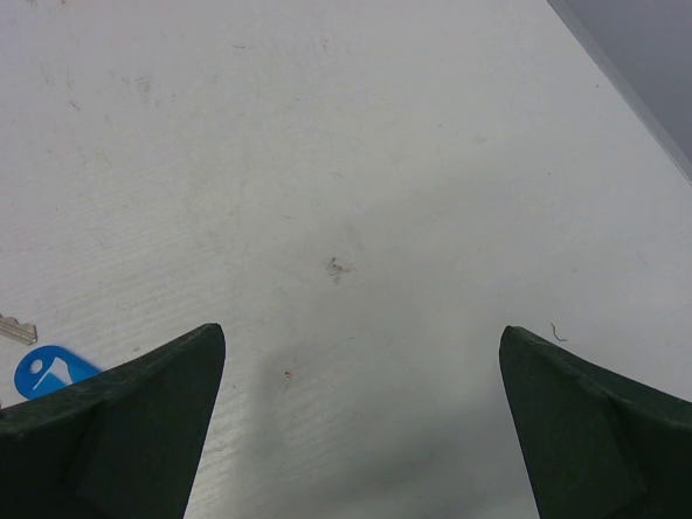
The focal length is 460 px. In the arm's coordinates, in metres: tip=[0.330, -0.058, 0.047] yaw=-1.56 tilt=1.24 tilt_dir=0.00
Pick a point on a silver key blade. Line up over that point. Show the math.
Silver key blade: at (19, 332)
Going straight down, the gripper lands at: (360, 365)
Offset right in the picture ≈ -0.145 m
Offset up in the picture ≈ 0.013 m
Picture right, in the arm's axes = (cos(yaw), sin(yaw)) = (cos(-1.56), sin(-1.56)) = (0.011, -1.000)
Picture up, in the arm's axes = (-sin(yaw), cos(yaw)) = (1.000, 0.011)
Move = offset right × picture right + offset up × picture up = -0.145 × (0.011, -1.000) + 0.013 × (1.000, 0.011) = (0.011, 0.145) m
New position = tip + move = (0.330, -0.058) + (0.011, 0.145) = (0.341, 0.087) m
Distance to move = √(0.011² + 0.145²) = 0.145 m
Lined up before the move (within 0.02 m)? 0.145 ≥ 0.02, so no
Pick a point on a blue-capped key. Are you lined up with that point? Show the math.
Blue-capped key: at (50, 367)
Going straight down, the gripper lands at: (360, 365)
Offset right in the picture ≈ -0.127 m
Offset up in the picture ≈ -0.003 m
Picture right, in the arm's axes = (cos(yaw), sin(yaw)) = (cos(-1.56), sin(-1.56)) = (0.011, -1.000)
Picture up, in the arm's axes = (-sin(yaw), cos(yaw)) = (1.000, 0.011)
Move = offset right × picture right + offset up × picture up = -0.127 × (0.011, -1.000) + (-0.003) × (1.000, 0.011) = (-0.004, 0.127) m
New position = tip + move = (0.330, -0.058) + (-0.004, 0.127) = (0.326, 0.069) m
Distance to move = √((-0.004)² + 0.127²) = 0.127 m
Lined up (within 0.02 m)? 0.127 ≥ 0.02, so no
